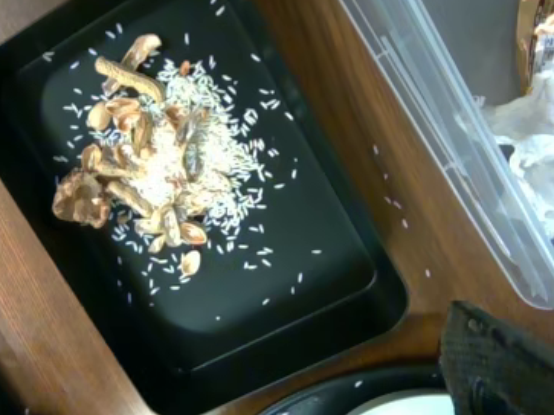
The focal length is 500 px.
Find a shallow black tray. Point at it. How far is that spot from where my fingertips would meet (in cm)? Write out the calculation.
Where the fingertips would meet: at (199, 330), depth ≈ 9.5 cm
Shallow black tray: at (205, 344), depth ≈ 36.4 cm
Forward = object depth − fingertip depth = 36.4 − 9.5 = 26.9 cm
Right of the fingertips ≈ 0.2 cm
Down from the fingertips ≈ 10.5 cm
Distance = √(forward² + right² + down²) = √(26.9² + 0.2² + 10.5²) = 28.9 cm
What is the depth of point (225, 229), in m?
0.343
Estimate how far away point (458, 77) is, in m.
0.213
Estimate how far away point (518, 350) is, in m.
0.073
